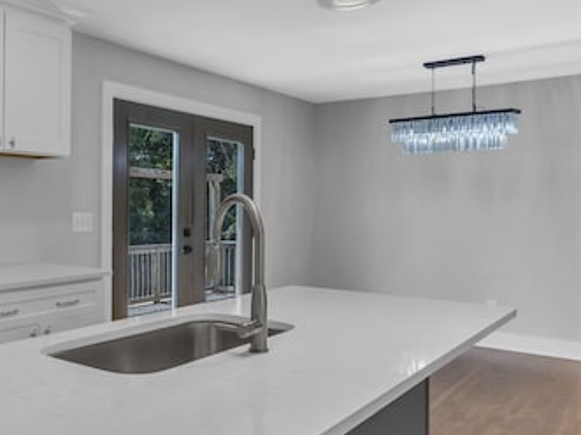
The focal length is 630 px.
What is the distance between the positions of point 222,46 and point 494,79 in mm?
2514

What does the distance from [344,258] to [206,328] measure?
4473 millimetres

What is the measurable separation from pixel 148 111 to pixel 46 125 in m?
1.22

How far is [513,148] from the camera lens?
5.69 m

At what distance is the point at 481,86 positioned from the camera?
576cm

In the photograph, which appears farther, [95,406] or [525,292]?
[525,292]

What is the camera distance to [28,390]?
126 cm

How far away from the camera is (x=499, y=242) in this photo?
18.9ft

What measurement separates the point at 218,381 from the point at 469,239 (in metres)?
4.80

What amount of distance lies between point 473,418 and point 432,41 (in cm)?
235

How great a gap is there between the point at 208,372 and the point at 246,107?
4226 mm

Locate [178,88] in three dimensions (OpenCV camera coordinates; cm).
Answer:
(-85, -97, 464)

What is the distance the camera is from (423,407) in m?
2.41

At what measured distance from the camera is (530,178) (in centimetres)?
562

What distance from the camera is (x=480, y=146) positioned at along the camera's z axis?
456 centimetres

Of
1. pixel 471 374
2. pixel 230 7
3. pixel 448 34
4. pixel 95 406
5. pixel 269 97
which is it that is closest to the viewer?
pixel 95 406

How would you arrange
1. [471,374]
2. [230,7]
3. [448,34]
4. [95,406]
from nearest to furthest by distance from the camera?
[95,406] < [230,7] < [448,34] < [471,374]

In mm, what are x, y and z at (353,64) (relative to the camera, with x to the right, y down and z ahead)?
(457, -1158, 4830)

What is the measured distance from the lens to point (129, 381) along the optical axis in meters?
1.36

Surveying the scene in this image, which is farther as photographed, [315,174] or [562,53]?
[315,174]

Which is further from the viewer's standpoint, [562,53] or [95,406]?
[562,53]

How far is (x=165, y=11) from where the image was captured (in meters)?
3.41

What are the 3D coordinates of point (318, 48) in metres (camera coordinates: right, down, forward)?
(0.18, -1.16, 4.34)
